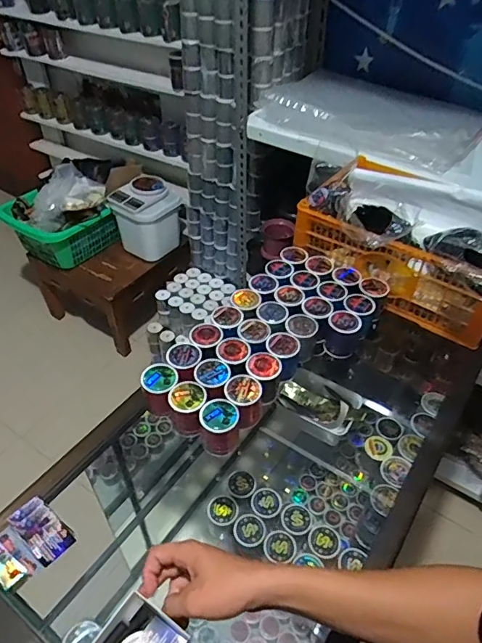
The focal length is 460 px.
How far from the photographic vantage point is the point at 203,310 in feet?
5.34

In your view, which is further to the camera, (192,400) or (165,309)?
(165,309)

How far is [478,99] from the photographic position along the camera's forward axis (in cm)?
121.8

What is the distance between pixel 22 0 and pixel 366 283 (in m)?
1.92

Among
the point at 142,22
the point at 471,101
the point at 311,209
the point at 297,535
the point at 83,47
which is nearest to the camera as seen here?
the point at 297,535

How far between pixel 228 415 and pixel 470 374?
0.86m

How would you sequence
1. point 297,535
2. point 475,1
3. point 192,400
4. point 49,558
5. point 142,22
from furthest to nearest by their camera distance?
point 142,22 → point 475,1 → point 297,535 → point 192,400 → point 49,558

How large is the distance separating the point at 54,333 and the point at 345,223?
1544mm

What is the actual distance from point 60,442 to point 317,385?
1.05 metres

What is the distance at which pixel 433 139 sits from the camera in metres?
1.00

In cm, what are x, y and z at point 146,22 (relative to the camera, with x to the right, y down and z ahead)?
(-30.7, -96.7, 149.9)

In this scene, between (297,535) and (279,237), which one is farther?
(279,237)

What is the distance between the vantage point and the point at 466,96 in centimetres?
122.9

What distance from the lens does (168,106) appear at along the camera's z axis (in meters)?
1.77

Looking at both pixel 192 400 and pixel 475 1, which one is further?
pixel 475 1

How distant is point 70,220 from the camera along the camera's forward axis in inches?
68.24

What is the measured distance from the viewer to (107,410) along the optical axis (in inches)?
66.21

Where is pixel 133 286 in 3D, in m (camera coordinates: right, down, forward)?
(-0.420, -0.137, 1.804)

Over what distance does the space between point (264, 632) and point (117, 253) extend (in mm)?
1553

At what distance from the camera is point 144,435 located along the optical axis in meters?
1.27

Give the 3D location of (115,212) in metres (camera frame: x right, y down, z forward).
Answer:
(-0.470, -0.410, 1.737)

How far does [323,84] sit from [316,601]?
130.1cm

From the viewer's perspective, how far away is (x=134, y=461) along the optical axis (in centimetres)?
124.4
